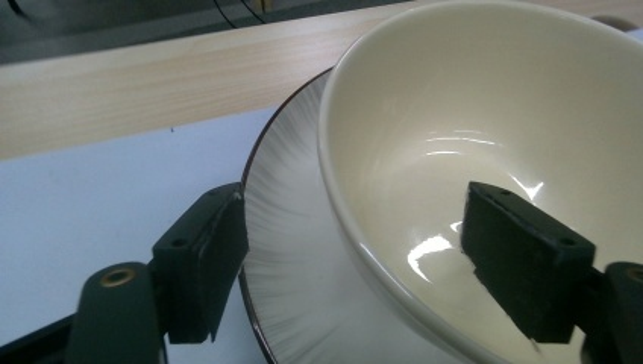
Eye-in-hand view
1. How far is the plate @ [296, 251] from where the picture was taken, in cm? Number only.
12.9
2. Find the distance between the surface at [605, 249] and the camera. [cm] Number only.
12.7
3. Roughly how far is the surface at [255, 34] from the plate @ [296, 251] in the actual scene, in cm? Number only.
17.9
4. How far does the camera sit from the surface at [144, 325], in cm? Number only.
4.9
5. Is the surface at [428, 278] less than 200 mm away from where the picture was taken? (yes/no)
yes
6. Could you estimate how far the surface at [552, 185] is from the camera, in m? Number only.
0.140
